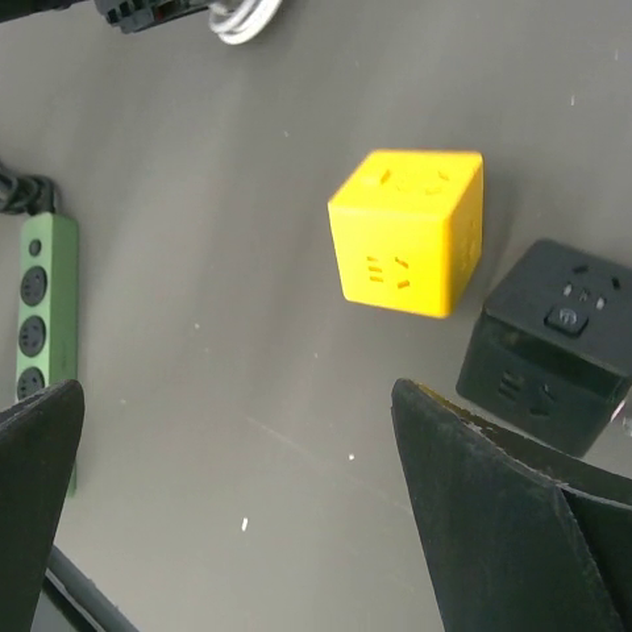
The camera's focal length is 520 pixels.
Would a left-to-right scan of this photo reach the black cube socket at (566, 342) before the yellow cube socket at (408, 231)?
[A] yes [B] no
B
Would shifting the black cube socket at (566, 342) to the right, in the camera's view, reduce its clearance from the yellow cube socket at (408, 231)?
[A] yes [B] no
B
